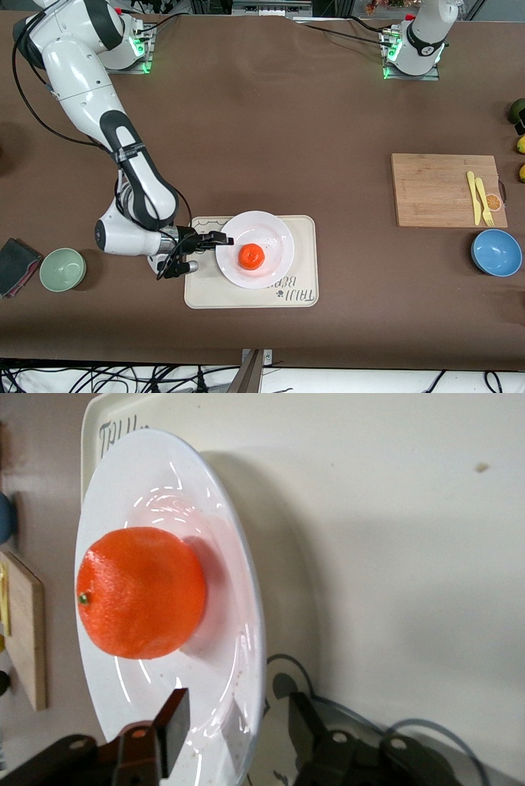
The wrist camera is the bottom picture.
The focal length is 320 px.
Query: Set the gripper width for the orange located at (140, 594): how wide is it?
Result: I'd say 0.062 m.
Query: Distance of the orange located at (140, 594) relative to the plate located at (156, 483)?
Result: roughly 0.070 m
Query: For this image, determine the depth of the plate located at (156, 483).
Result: Maybe 0.178 m.
